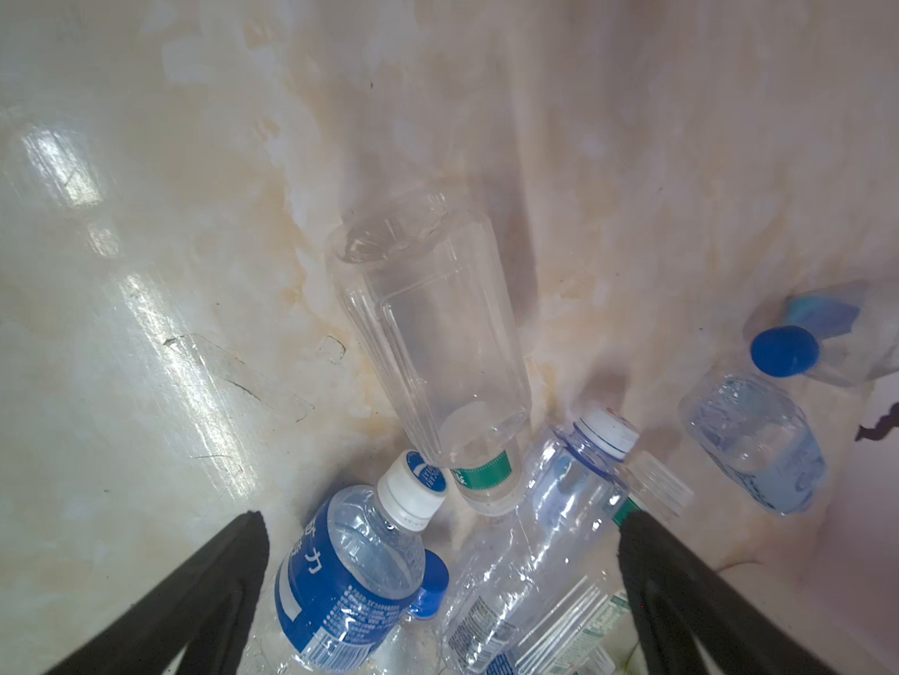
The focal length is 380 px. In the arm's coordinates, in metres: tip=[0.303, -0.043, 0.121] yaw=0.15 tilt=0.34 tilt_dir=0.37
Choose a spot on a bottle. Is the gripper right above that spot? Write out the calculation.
Bottle: pixel (742, 418)
Going straight down, the gripper lands at: (363, 345)
Gap right in the image ≈ 0.244 m
Gap up in the image ≈ -0.071 m
Image right, in the arm's axes = (cos(yaw), sin(yaw)) = (cos(0.15), sin(0.15)) = (0.989, 0.149)
Image up, in the arm's axes = (-sin(yaw), cos(yaw)) = (-0.149, 0.989)
Move = gap right · image right + gap up · image up = 0.244 · (0.989, 0.149) + (-0.071) · (-0.149, 0.989) = (0.252, -0.034) m
New position = tip + move = (0.303, -0.043) + (0.252, -0.034) = (0.555, -0.077) m
Length of the move = √(0.252² + (-0.034)²) = 0.254 m
Lined up (within 0.02 m)? 0.254 ≥ 0.02, so no
